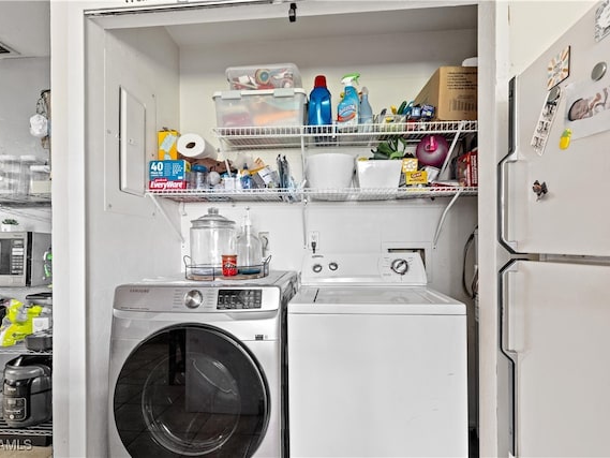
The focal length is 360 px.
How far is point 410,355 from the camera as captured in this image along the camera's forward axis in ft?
4.26

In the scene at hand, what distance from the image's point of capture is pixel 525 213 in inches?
43.7

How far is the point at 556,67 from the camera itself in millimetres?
969

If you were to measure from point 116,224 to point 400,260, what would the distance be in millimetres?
1373

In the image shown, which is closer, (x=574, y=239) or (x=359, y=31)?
(x=574, y=239)

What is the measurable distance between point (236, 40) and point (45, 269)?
1643mm

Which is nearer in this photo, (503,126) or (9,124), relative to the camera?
(503,126)

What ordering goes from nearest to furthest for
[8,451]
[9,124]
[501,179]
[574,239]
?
[574,239] < [501,179] < [8,451] < [9,124]

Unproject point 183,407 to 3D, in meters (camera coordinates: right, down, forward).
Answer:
(-0.47, 0.69, 1.38)

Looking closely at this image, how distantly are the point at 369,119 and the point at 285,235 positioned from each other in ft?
2.60

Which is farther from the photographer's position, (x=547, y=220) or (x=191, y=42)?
(x=191, y=42)

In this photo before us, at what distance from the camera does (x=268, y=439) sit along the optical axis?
51.6 inches

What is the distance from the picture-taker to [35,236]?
1.74 meters

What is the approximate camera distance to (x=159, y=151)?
6.30 ft

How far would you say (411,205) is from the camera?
2022 millimetres

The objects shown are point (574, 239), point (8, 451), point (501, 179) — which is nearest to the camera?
point (574, 239)

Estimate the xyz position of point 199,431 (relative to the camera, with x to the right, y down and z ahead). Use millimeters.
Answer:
(-406, 783, 1371)

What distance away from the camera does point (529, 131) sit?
110 cm

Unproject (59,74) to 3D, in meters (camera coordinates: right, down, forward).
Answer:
(-0.92, -0.58, 1.32)

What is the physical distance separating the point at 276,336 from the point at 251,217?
3.04 feet

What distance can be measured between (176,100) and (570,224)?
2.06 m

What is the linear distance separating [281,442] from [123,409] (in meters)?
0.62

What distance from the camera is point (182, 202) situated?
2111mm
